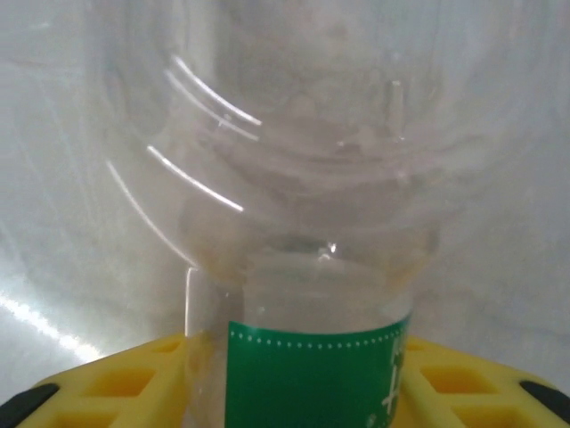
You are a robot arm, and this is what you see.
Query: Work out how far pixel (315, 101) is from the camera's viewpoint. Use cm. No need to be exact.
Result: 9cm.
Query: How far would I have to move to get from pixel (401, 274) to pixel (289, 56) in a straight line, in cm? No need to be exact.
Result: 6cm.
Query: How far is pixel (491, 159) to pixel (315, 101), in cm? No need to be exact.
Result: 5cm.
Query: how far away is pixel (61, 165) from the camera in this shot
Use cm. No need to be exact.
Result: 9cm.
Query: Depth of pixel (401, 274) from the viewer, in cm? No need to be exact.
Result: 9cm.
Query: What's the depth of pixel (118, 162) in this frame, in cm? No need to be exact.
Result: 9cm.
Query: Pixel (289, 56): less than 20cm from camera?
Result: Yep.
